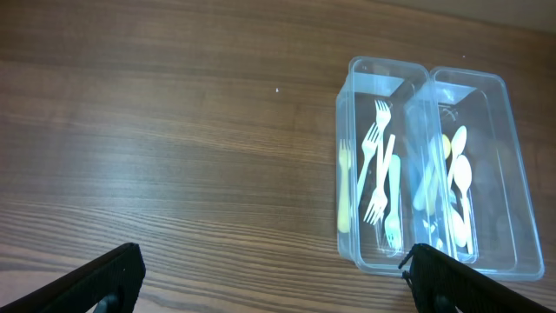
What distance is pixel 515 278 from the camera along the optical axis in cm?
38.8

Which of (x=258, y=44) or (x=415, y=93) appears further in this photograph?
(x=258, y=44)

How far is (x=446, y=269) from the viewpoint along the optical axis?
0.248 feet

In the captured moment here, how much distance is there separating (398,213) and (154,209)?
0.395 meters

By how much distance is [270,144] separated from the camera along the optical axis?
48.4 centimetres

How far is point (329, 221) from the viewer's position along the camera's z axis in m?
0.456

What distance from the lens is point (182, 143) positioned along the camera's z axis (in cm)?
46.6

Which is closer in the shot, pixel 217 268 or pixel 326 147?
pixel 217 268

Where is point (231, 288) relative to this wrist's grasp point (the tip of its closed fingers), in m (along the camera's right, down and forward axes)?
(-0.068, 0.157, 0.315)

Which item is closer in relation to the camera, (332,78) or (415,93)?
(415,93)

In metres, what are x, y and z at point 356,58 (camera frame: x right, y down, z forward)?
(0.122, -0.155, 0.441)

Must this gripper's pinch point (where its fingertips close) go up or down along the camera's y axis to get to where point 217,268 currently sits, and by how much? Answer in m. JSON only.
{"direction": "down", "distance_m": 0.130}

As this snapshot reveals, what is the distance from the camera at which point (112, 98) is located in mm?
476

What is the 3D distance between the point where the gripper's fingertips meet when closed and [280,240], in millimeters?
356

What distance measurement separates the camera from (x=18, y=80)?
468 millimetres

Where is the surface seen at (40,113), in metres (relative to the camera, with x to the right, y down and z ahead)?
(-0.389, -0.072, 0.455)

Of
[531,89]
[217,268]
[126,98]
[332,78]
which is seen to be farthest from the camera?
[531,89]

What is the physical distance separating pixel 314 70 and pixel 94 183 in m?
0.422

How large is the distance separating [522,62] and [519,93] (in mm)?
85

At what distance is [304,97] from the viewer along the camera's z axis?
519 millimetres

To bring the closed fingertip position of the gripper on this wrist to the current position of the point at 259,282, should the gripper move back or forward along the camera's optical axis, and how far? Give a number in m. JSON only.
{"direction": "forward", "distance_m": 0.321}

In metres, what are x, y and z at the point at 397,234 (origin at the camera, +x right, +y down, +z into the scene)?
(0.196, 0.127, 0.462)

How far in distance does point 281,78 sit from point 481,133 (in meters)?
0.374

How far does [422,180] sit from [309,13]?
398mm

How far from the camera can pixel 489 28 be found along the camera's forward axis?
0.632 metres

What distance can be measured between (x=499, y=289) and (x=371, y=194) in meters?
0.428

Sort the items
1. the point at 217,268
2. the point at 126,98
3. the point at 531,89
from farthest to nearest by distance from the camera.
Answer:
the point at 531,89 → the point at 126,98 → the point at 217,268
